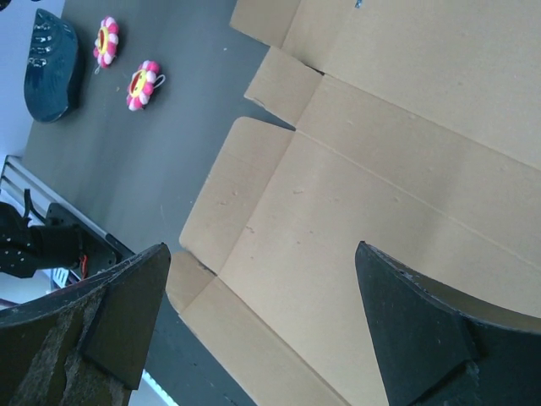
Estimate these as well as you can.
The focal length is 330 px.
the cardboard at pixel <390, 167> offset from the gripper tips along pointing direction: 12.7 centimetres
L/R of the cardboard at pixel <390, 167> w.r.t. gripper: Right
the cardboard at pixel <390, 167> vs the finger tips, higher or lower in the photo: Higher
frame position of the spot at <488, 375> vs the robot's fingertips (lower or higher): Lower
